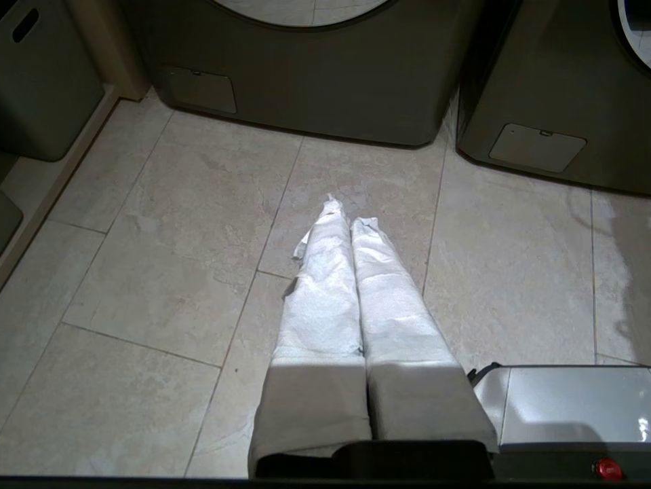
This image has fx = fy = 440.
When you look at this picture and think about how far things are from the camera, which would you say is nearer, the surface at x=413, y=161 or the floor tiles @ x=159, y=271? floor tiles @ x=159, y=271
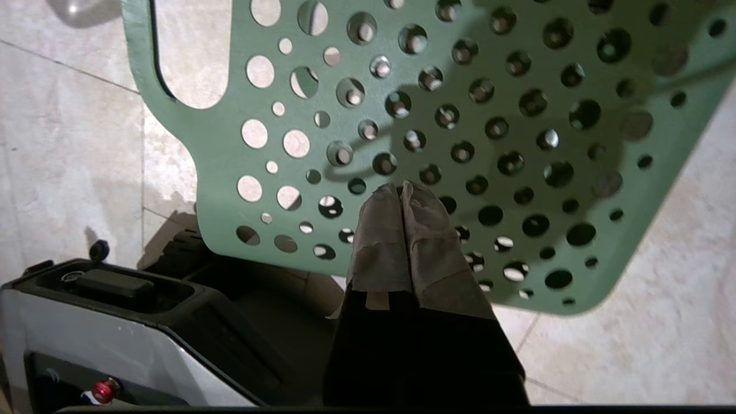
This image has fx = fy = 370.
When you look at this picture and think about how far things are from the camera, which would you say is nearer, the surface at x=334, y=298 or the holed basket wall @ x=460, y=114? holed basket wall @ x=460, y=114
